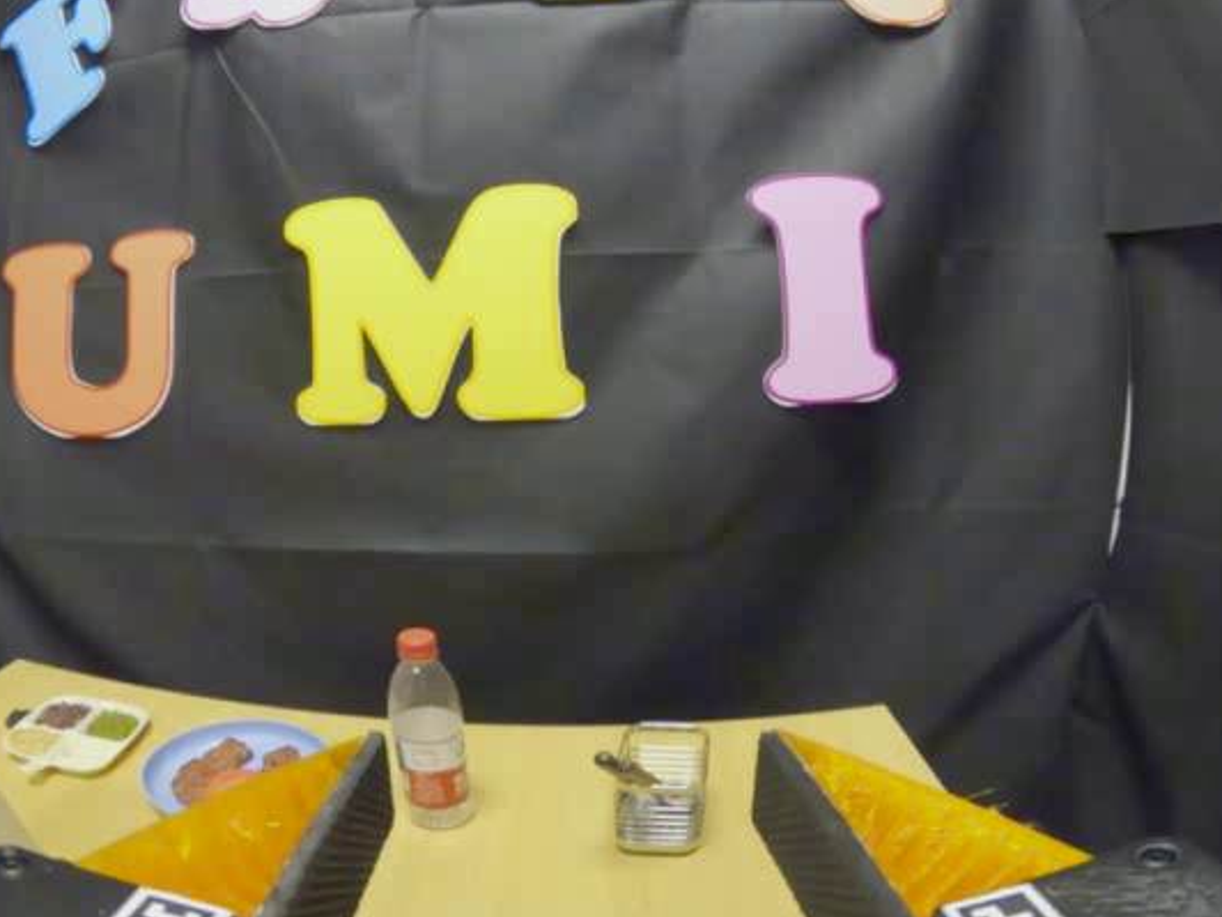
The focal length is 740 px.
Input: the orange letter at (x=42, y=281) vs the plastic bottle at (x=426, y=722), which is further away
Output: Of the orange letter at (x=42, y=281) and the plastic bottle at (x=426, y=722), the one sitting further away is the orange letter.
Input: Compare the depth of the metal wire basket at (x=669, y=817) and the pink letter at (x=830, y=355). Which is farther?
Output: Of the metal wire basket at (x=669, y=817) and the pink letter at (x=830, y=355), the camera is farther from the pink letter.
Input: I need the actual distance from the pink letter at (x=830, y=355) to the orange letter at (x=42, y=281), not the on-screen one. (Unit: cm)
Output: The distance separating the pink letter at (x=830, y=355) and the orange letter at (x=42, y=281) is roughly 109.2 cm.
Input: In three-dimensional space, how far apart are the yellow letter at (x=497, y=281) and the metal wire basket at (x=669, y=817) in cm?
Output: Straight-line distance, the yellow letter at (x=497, y=281) to the metal wire basket at (x=669, y=817): 68.5 cm.
